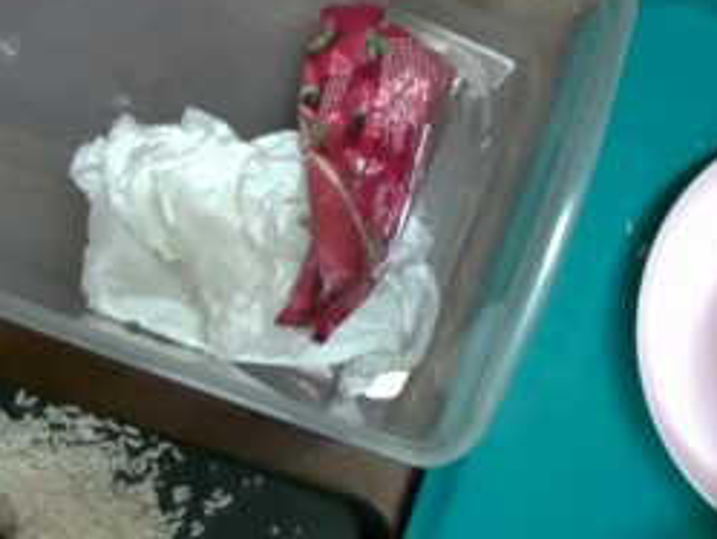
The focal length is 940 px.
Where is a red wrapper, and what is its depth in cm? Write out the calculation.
Position in the image: (375, 76)
Endpoints: (292, 323), (395, 26)
Span in pixels = √((395 - 292)² + (323 - 26)²) = 314 px
Real span ≈ 12.1 cm
Distance = focal length · real span / span in pixels = 940 · 12.1 / 314 = 36.2 cm
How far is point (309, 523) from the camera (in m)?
0.385
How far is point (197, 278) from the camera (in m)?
0.337
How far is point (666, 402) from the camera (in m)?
0.399
